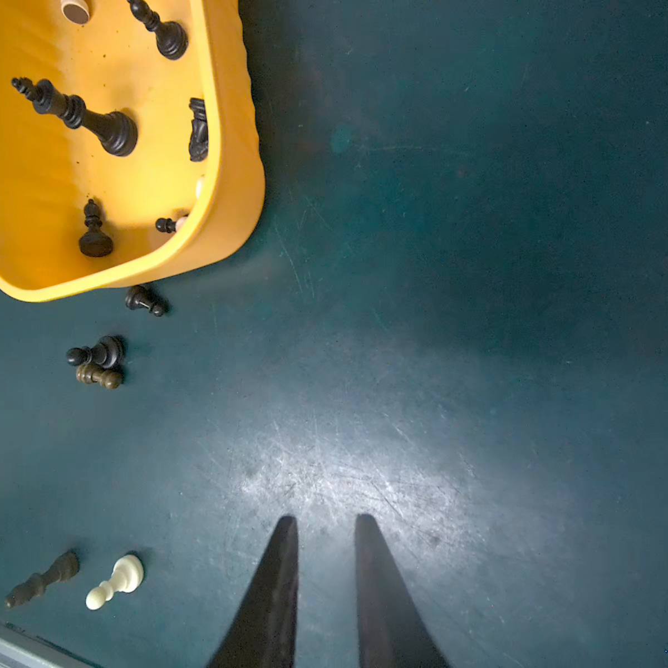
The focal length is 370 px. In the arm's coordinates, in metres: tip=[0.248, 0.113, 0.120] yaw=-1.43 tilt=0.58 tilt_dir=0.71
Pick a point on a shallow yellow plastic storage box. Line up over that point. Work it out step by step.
Shallow yellow plastic storage box: pixel (34, 165)
Where the gripper would land: (386, 433)
Offset right in the image ≈ -0.217 m
Offset up in the image ≈ 0.150 m
Image right, in the arm's axes = (cos(yaw), sin(yaw)) = (cos(-1.43), sin(-1.43)) = (0.140, -0.990)
Image up, in the arm's axes = (-sin(yaw), cos(yaw)) = (0.990, 0.140)
Move = offset right × image right + offset up × image up = -0.217 × (0.140, -0.990) + 0.150 × (0.990, 0.140) = (0.118, 0.236) m
Goal = tip + move = (0.248, 0.113) + (0.118, 0.236) = (0.366, 0.349) m
Length of the move = √(0.118² + 0.236²) = 0.264 m
Lined up before the move (within 0.02 m)? 0.264 ≥ 0.02, so no
